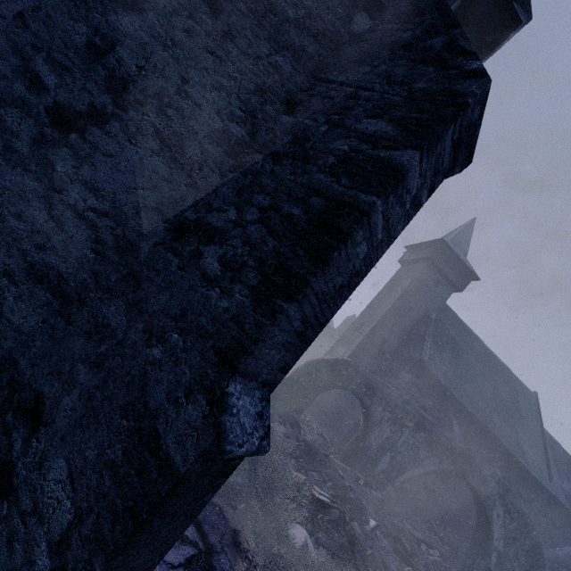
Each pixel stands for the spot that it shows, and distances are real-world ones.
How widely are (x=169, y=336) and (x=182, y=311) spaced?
0.18 metres

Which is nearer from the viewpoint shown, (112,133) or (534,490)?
(112,133)

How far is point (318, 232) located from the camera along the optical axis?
74.1 inches

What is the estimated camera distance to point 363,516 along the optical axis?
8.30 m

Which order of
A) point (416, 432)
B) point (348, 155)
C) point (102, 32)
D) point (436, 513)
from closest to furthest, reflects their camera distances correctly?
1. point (348, 155)
2. point (102, 32)
3. point (416, 432)
4. point (436, 513)

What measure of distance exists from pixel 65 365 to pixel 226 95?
2558mm

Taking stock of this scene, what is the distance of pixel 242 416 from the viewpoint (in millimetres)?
1688

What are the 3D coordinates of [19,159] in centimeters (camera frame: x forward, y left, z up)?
(229, 214, 101)

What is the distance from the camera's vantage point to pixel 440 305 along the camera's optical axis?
68.1 ft

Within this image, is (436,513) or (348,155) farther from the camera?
(436,513)

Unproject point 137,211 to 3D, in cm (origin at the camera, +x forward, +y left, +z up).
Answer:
(243, 126, 63)

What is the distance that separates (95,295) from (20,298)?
1.96 feet

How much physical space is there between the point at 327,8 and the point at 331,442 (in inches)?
596

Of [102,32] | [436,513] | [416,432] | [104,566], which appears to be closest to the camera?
[104,566]

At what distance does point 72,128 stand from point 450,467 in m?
17.4

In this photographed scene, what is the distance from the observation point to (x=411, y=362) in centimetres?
1778

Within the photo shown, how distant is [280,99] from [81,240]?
2.14 m

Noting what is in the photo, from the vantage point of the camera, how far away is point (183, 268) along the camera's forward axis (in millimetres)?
2123

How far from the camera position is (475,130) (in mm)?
2168

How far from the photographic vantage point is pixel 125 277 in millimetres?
2262

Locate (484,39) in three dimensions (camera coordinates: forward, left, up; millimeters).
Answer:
(3494, -2430, 3008)

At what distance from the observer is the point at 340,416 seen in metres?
19.1
